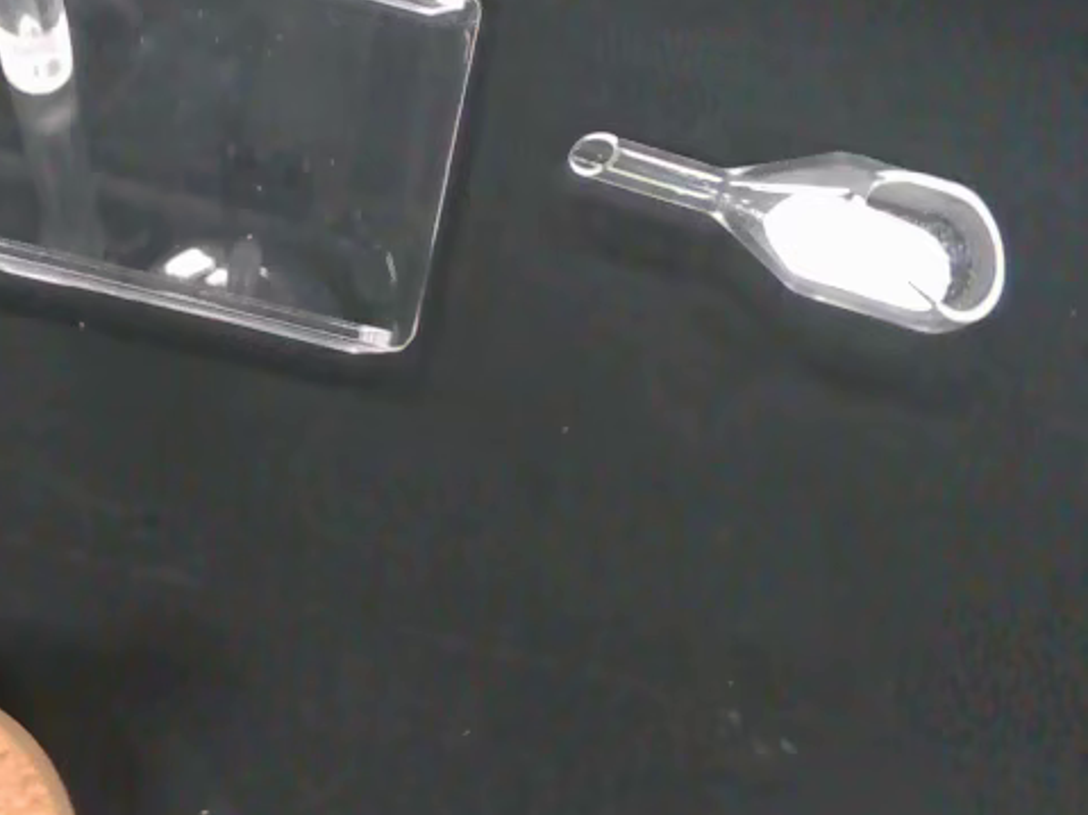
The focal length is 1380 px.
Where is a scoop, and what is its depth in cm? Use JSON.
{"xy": [868, 237], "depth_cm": 33.5}
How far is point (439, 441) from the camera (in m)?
0.315
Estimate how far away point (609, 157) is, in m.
0.336
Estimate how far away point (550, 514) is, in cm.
31.4
